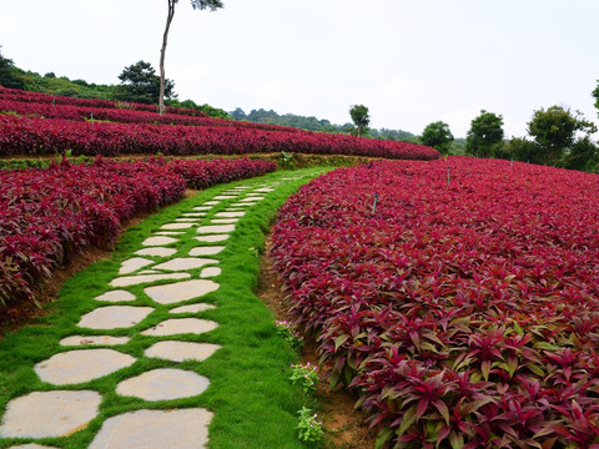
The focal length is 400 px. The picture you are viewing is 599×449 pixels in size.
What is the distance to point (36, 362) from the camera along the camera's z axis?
2.53m

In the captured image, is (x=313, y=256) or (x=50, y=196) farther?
(x=50, y=196)

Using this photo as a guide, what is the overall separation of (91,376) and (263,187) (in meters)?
6.45

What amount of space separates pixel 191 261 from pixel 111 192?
73.9 inches

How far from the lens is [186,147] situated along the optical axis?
34.1ft

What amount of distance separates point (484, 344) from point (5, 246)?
3213mm

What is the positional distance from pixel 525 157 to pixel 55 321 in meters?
39.7

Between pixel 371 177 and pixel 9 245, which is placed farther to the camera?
pixel 371 177

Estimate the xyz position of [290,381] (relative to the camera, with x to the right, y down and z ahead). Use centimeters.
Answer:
(-5, 96, 245)

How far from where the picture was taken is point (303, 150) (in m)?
15.1

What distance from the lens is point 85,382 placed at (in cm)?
232

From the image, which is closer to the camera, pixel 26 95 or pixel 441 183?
pixel 441 183

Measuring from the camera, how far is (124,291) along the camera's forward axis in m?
3.64

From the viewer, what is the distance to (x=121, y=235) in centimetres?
520

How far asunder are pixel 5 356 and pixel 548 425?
295cm

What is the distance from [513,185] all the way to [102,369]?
29.0 ft

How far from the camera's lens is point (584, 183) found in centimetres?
1086

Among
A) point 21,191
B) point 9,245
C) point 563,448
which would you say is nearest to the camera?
point 563,448

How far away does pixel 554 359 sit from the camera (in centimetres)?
184

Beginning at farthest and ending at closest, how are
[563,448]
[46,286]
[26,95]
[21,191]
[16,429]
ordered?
[26,95]
[21,191]
[46,286]
[16,429]
[563,448]

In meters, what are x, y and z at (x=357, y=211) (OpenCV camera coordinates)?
(0.77, -0.18, 5.22)

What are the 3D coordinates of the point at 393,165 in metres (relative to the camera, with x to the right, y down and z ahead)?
(3.00, -1.89, 12.47)

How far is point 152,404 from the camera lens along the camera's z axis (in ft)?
6.91
